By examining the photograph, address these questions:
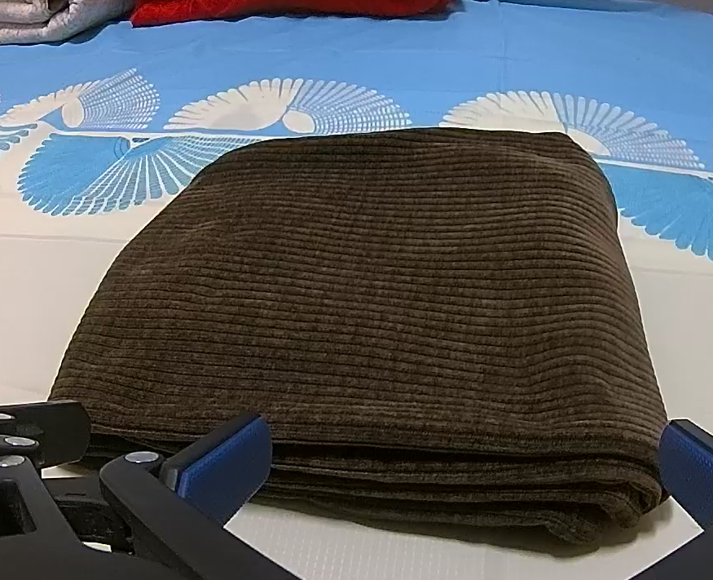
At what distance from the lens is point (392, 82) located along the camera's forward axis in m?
0.739

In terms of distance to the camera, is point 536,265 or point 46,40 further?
point 46,40

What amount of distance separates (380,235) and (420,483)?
15.9 centimetres

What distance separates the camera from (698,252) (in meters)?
0.461

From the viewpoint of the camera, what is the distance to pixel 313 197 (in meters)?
0.399

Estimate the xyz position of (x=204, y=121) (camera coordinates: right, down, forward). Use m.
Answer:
(-0.186, -0.197, 0.688)

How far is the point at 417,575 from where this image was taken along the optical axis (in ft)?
0.884

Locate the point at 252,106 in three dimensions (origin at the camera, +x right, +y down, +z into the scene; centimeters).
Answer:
(-13.2, -21.9, 70.4)

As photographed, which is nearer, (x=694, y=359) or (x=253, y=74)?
(x=694, y=359)

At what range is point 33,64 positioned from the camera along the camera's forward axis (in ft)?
3.015

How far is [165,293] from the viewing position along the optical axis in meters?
0.335

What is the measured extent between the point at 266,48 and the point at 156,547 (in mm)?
874

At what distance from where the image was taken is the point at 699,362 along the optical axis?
0.377m

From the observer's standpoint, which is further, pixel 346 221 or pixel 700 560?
pixel 346 221

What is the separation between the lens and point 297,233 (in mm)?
369

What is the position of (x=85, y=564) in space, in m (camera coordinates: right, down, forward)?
(-0.034, 0.032, 0.062)

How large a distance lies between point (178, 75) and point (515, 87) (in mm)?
466

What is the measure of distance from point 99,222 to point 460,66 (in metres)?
0.505

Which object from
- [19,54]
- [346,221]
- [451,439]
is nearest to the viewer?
[451,439]

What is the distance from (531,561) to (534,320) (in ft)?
0.406

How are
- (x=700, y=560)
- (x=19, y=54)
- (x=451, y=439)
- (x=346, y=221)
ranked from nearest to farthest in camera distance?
(x=700, y=560) < (x=451, y=439) < (x=346, y=221) < (x=19, y=54)

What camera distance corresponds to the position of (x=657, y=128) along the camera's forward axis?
0.632 metres

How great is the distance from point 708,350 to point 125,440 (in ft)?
1.265
